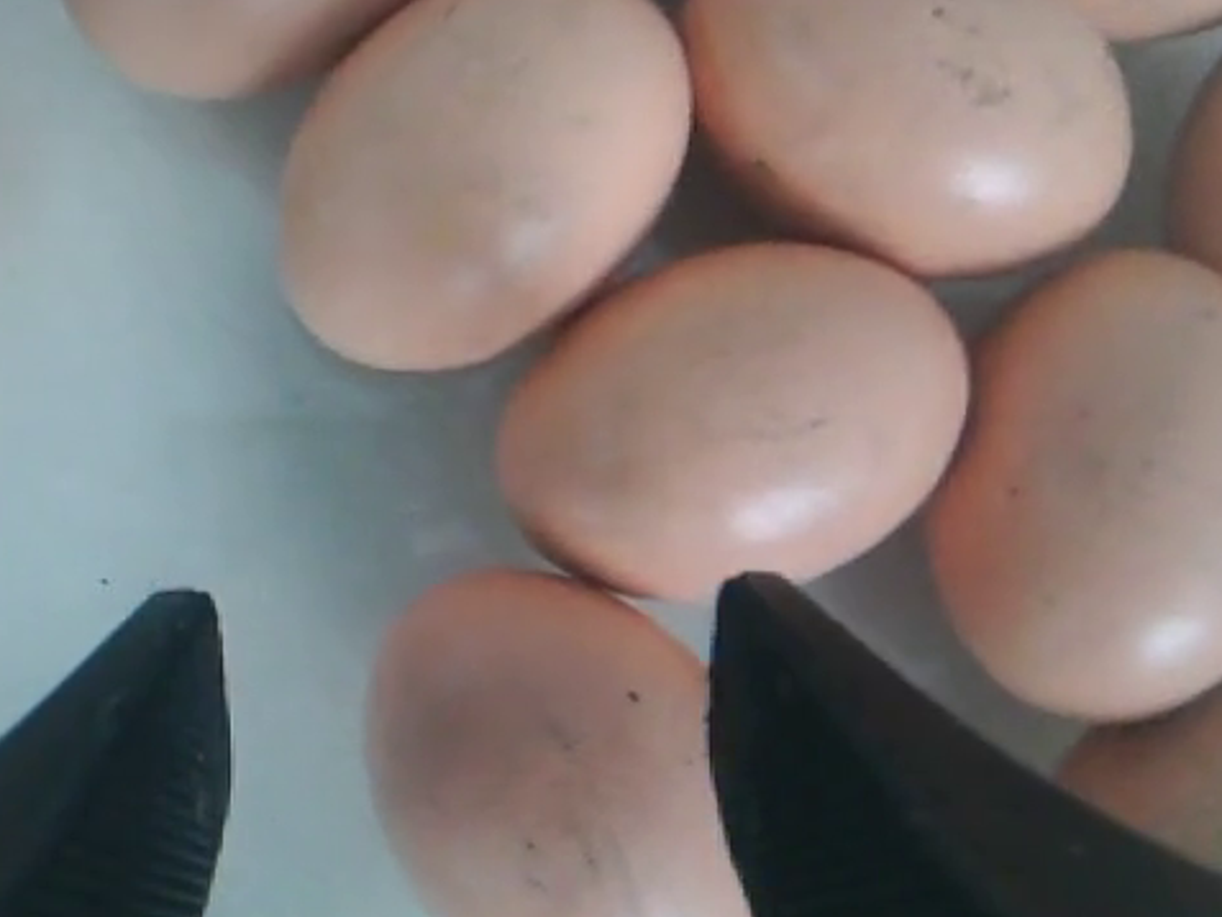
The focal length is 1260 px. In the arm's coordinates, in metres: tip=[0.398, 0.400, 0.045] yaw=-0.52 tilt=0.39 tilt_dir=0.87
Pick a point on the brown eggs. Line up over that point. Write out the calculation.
Brown eggs: pixel (554, 797)
Going straight down, the gripper lands at: (442, 622)
Gap right in the image ≈ 0.011 m
Gap up in the image ≈ -0.015 m
Image right, in the arm's axes = (cos(yaw), sin(yaw)) = (cos(-0.52), sin(-0.52)) = (0.868, -0.497)
Image up, in the arm's axes = (-sin(yaw), cos(yaw)) = (0.497, 0.868)
Move = gap right × image right + gap up × image up = 0.011 × (0.868, -0.497) + (-0.015) × (0.497, 0.868) = (0.002, -0.018) m
Goal = tip + move = (0.398, 0.400) + (0.002, -0.018) = (0.400, 0.382) m
Distance to move = √(0.002² + (-0.018)²) = 0.018 m
Lined up to begin with (within 0.02 m)? 0.018 < 0.02, so yes
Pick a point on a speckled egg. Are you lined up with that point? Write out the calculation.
Speckled egg: pixel (905, 85)
Going straight down, the gripper lands at: (442, 622)
Gap right in the image ≈ 0.052 m
Gap up in the image ≈ 0.063 m
Image right, in the arm's axes = (cos(yaw), sin(yaw)) = (cos(-0.52), sin(-0.52)) = (0.868, -0.497)
Image up, in the arm's axes = (-sin(yaw), cos(yaw)) = (0.497, 0.868)
Move = gap right × image right + gap up × image up = 0.052 × (0.868, -0.497) + 0.063 × (0.497, 0.868) = (0.076, 0.029) m
Goal = tip + move = (0.398, 0.400) + (0.076, 0.029) = (0.474, 0.429) m
Distance to move = √(0.076² + 0.029²) = 0.081 m
Lined up (within 0.02 m)? 0.081 ≥ 0.02, so no
